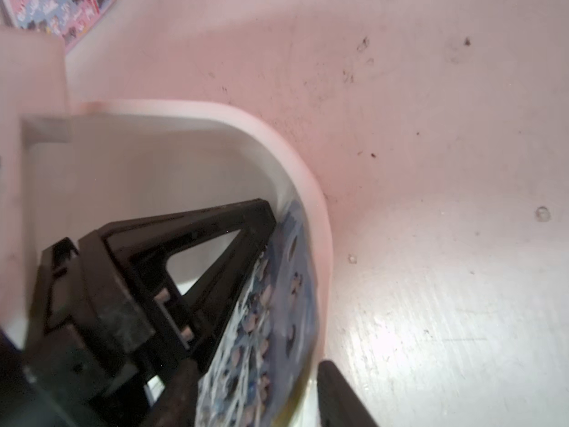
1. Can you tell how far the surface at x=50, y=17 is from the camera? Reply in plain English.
From the lens, the surface at x=50, y=17 is about 21.1 cm away.
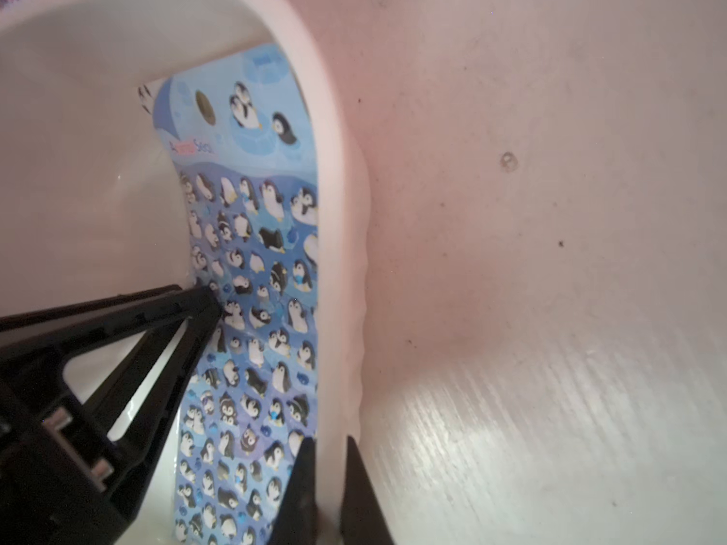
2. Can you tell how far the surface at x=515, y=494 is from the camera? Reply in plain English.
From the lens, the surface at x=515, y=494 is about 12.5 cm away.
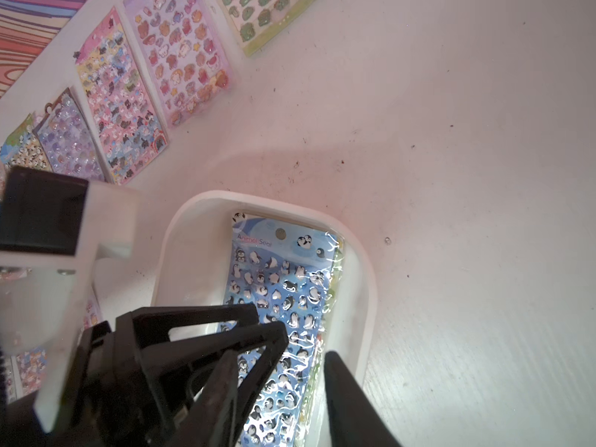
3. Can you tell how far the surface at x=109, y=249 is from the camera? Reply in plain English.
From the lens, the surface at x=109, y=249 is about 11.4 cm away.
